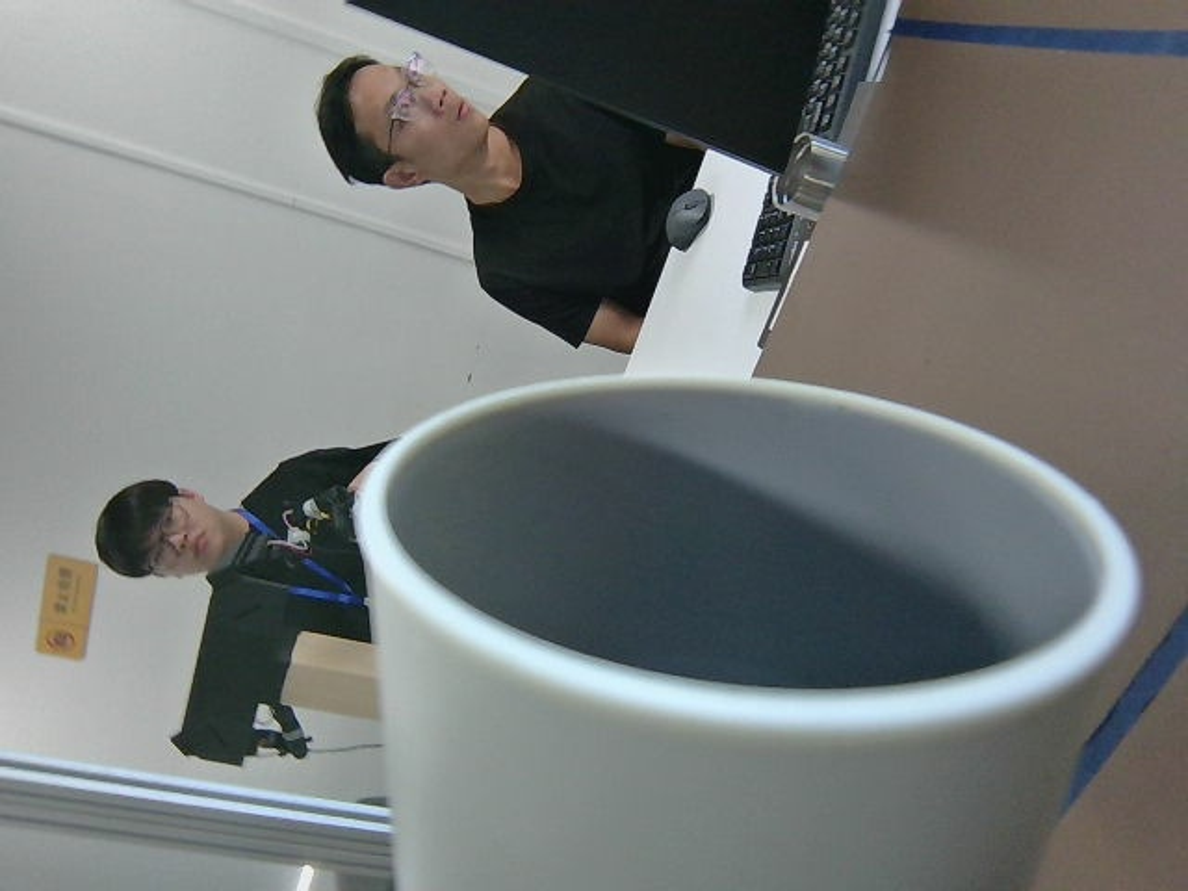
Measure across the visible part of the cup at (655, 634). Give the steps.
Real span ≈ 8.3 cm
Endpoints: (377, 634), (1123, 634)
Span in pixels = 1123 - 377 = 746 px
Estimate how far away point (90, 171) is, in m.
2.239
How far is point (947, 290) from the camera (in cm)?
45.5
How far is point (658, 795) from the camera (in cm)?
7.6
